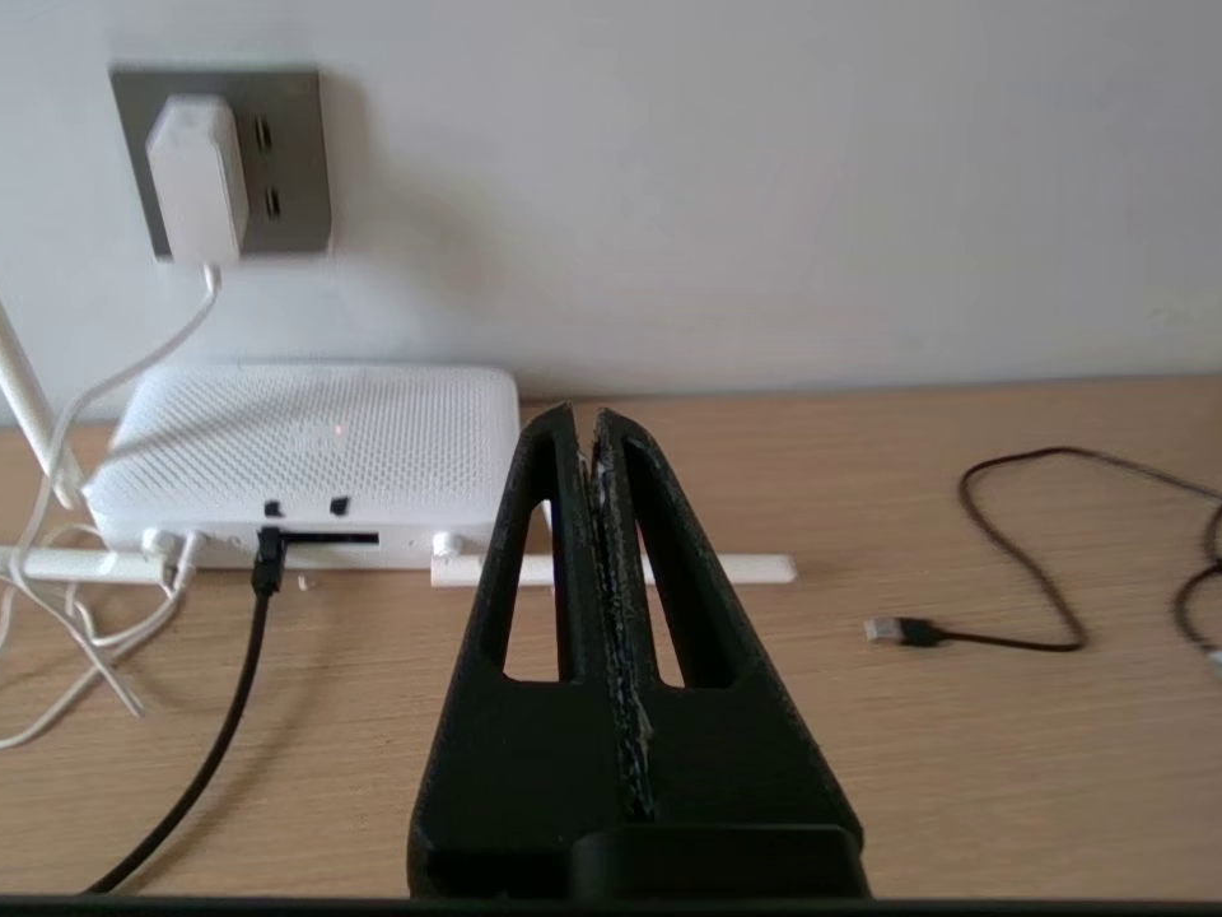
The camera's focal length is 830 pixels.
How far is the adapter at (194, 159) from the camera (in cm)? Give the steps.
Real size: about 7.5 cm
Edge pixels: (184, 95), (213, 267)
Size in pixels = sqrt((213 - 184)^2 + (267 - 95)^2) = 174 px
Depth = focal length * real size / size in pixels = 830 * 7.5 / 174 = 35.8 cm
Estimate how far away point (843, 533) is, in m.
0.46
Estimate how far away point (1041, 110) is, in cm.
45.2
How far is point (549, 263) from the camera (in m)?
0.46
